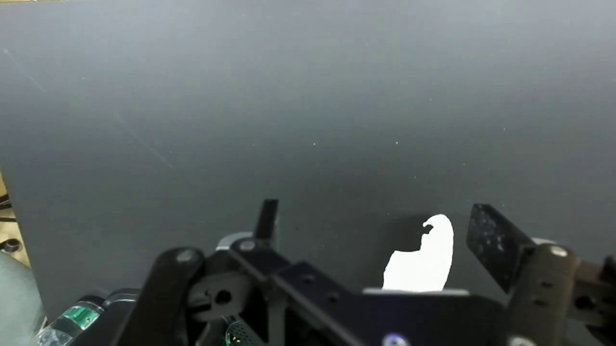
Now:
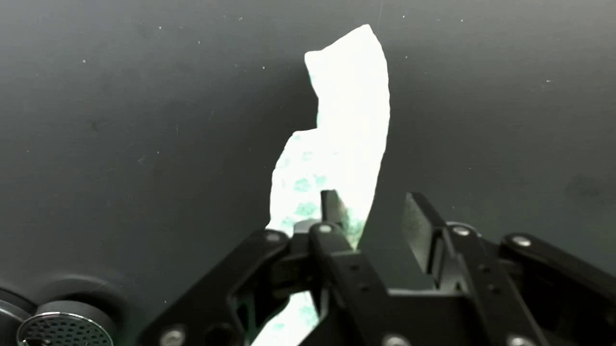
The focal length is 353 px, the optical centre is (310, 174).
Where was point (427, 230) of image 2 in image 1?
on the gripper
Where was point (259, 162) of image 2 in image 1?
[376, 259]
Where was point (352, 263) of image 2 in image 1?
on the gripper
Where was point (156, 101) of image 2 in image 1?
[330, 221]
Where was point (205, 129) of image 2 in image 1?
[351, 238]
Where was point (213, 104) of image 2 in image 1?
[358, 226]
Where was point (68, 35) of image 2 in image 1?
[299, 188]
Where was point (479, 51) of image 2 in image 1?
[514, 221]
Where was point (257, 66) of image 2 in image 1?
[385, 212]
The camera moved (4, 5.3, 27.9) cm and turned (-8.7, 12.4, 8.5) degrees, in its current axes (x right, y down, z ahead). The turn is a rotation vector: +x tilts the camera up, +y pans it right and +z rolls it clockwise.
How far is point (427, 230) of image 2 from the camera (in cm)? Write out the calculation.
In image 1: it moves with the camera, so can't triangulate
Depth by eye ≈ 14.3 cm
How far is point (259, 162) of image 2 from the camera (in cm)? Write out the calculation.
In image 1: (376, 259)
Lens distortion: small
Without the rotation = (376, 259) rotated by (8.7, -12.4, -8.5) degrees = (306, 198)
Shift in x = 306 - 259 = 47 px
Pixels from centre = 306 - 310 = -4 px
Depth = (focal length × move right - pixels from centre × move ahead) / shift = (353 × 4 - (-4) × 27.9) / 47 = (1412 - (-111.6)) / 47 = 1523.6 / 47 = 32.4 cm
